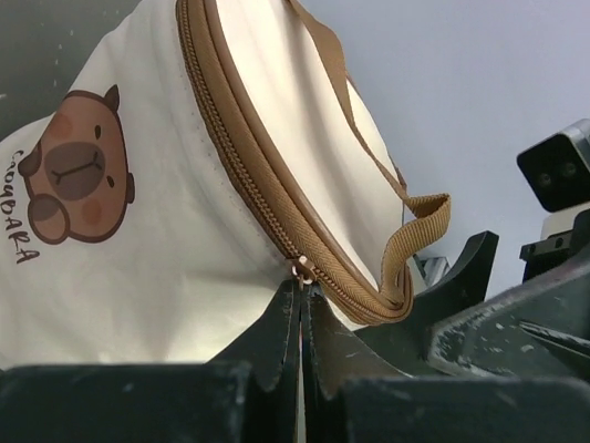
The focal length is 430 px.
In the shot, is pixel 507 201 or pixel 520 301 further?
pixel 507 201

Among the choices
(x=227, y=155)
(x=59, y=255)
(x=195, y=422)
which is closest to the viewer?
(x=195, y=422)

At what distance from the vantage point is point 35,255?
18.9 cm

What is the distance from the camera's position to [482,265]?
26.2 centimetres

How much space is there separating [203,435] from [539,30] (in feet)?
1.72

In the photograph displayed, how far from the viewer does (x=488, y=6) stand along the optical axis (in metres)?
0.45

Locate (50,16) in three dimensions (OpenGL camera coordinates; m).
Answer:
(-0.161, 0.135, -0.286)

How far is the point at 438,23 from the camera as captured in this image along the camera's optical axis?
480mm

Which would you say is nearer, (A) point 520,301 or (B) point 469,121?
(A) point 520,301

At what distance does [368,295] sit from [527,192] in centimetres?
49.6

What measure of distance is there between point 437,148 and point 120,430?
23.22 inches

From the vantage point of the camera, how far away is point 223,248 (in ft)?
0.47

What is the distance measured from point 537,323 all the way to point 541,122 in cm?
42.0

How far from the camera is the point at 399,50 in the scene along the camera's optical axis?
51.7 cm

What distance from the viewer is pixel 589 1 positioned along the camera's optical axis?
405 millimetres

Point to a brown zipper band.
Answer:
(260, 179)

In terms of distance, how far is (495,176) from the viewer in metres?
0.56

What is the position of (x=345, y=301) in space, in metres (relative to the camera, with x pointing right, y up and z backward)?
(0.017, -0.026, -0.141)
